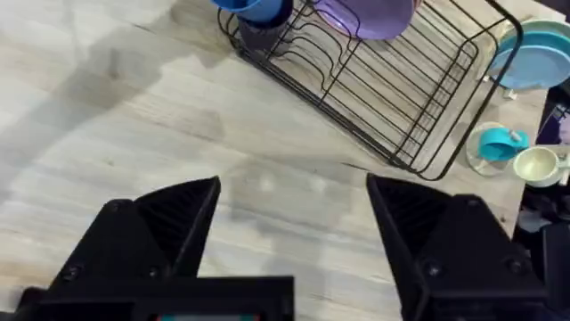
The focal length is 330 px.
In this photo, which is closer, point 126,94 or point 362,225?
point 126,94

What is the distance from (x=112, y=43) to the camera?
0.49 meters

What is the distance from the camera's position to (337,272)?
0.55 m

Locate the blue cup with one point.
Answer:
(254, 7)

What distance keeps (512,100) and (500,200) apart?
0.625 feet

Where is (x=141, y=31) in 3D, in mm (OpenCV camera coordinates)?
(-225, -190, 497)

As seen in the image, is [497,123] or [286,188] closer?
[286,188]

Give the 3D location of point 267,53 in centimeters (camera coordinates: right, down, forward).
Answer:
(-3.4, -16.4, 52.6)

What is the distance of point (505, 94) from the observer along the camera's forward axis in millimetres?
606

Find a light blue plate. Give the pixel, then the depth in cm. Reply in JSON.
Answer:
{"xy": [534, 53], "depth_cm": 51.8}

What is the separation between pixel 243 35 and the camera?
0.47 metres

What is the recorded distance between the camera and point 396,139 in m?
0.57

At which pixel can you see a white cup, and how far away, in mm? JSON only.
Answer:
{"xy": [539, 165], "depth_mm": 488}

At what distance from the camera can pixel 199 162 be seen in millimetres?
508

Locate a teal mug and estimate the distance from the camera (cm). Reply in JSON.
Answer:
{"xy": [499, 142], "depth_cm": 51.4}

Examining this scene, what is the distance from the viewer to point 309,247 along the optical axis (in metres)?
0.54

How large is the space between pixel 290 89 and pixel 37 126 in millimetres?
376

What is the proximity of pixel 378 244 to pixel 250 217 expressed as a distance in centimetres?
22.5

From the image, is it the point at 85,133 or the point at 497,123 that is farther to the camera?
the point at 497,123

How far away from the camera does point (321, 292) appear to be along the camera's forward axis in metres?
0.54

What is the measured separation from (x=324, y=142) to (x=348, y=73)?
0.12 metres
